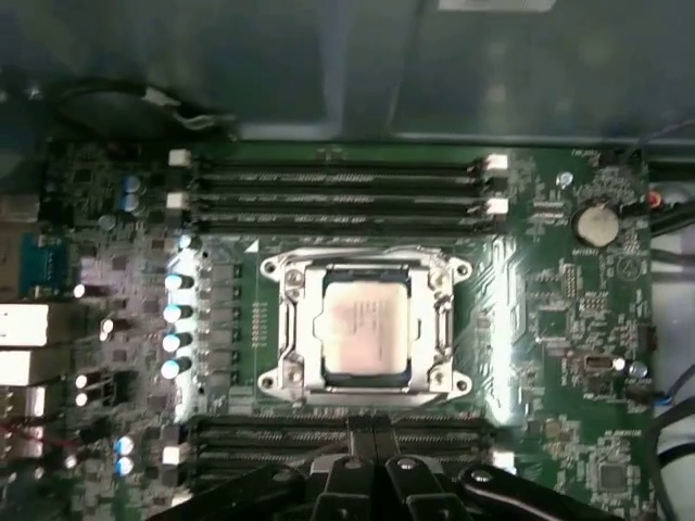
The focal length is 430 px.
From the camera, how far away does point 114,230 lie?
212 mm

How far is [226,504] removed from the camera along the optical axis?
91 millimetres

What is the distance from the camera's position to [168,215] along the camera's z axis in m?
0.197

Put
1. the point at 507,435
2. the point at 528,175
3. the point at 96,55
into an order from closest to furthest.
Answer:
the point at 96,55 < the point at 507,435 < the point at 528,175

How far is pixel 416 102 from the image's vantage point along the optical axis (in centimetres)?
17.4

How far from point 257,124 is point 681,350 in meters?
0.246

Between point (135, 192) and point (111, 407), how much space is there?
10.4 centimetres

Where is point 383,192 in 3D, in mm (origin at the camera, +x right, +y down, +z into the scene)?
(19, -36, 212)

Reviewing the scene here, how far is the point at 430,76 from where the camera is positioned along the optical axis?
15.3 centimetres

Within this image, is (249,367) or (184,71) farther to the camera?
(249,367)

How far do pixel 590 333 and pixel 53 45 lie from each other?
0.250 metres

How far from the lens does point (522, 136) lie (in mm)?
209

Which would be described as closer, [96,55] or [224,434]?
[96,55]

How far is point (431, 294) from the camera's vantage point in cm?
20.6

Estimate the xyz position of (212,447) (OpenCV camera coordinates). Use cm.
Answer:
(-6.3, 8.7, 20.3)

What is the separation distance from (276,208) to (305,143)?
0.118ft

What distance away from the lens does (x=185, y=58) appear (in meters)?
0.145
